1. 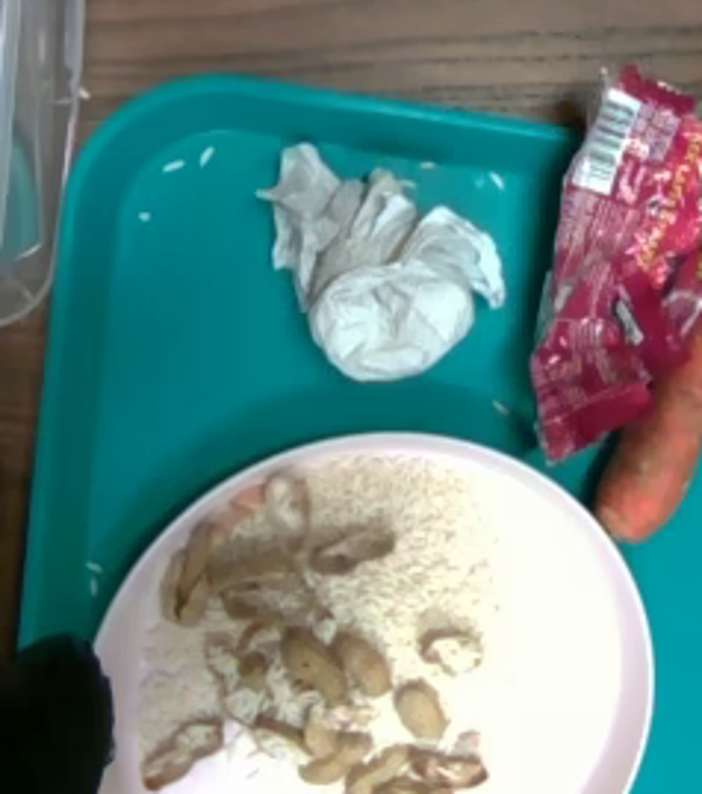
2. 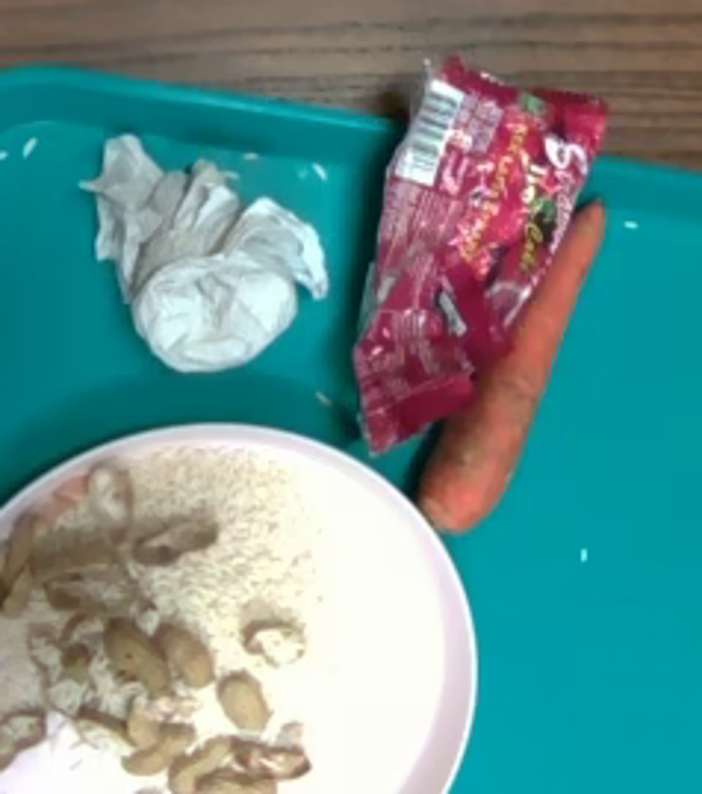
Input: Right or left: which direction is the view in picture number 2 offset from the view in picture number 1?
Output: right
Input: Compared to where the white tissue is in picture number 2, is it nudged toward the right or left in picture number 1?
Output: right
